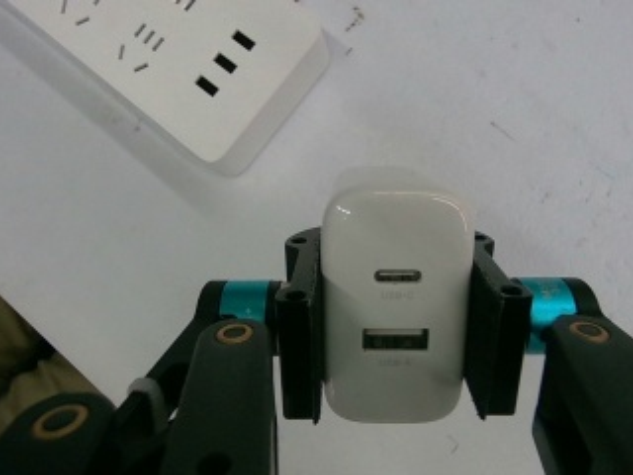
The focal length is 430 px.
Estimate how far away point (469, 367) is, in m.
0.092
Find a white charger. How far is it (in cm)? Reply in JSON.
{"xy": [396, 236], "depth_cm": 8.6}
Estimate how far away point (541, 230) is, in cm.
21.0
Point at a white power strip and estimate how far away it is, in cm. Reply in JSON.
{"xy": [212, 64], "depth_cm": 20.5}
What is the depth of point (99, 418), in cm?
5.5
